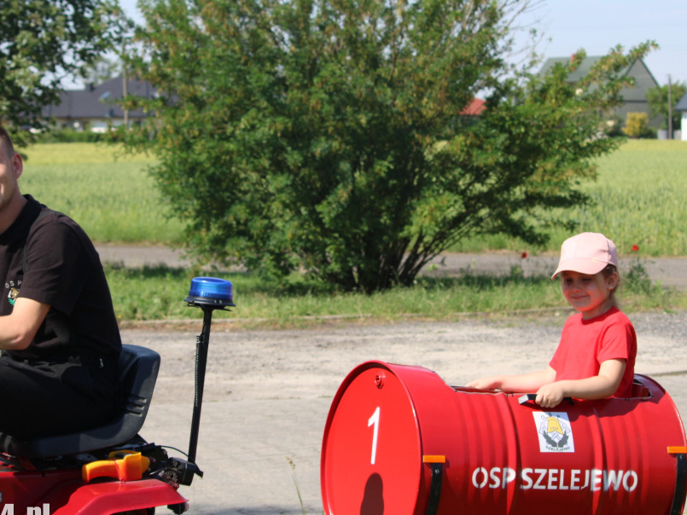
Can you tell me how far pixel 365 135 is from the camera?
38.2 ft

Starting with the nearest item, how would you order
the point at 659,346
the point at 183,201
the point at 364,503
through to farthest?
1. the point at 364,503
2. the point at 659,346
3. the point at 183,201

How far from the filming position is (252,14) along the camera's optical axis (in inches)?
466

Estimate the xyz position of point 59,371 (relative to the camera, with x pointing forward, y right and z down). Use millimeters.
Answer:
(2820, -874, 350)

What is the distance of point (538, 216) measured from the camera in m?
13.0

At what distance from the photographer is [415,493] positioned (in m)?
2.88

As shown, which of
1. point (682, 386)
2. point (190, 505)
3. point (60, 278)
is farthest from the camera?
point (682, 386)

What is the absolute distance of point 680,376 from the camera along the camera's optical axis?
312 inches

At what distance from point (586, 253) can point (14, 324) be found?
1986 millimetres

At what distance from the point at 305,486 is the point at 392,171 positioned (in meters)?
7.43

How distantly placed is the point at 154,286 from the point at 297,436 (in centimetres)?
691

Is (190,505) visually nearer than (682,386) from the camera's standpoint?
Yes

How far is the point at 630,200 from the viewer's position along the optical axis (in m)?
25.9

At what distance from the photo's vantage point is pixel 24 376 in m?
2.70

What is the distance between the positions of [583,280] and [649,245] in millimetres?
17002

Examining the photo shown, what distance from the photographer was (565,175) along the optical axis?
12.1 m

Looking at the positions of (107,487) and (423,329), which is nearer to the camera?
(107,487)

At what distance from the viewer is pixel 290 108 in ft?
36.9

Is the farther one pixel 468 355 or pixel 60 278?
pixel 468 355

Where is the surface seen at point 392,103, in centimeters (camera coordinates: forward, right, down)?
(1172, 62, -196)

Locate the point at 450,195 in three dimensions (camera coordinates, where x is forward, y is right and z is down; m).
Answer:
(11.39, 1.31, -0.76)

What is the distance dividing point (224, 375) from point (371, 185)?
14.7 feet

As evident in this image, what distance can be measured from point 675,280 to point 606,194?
44.1 ft
